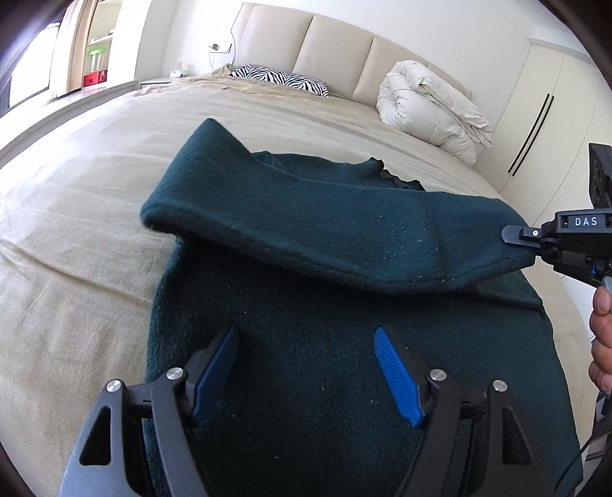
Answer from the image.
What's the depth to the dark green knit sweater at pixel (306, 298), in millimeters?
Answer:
136 mm.
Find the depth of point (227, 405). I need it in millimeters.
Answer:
89 mm.
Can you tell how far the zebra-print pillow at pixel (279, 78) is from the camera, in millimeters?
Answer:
1063 mm.
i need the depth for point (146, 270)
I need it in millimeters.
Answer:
133 mm.
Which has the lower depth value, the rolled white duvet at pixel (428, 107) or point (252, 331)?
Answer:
Point (252, 331).
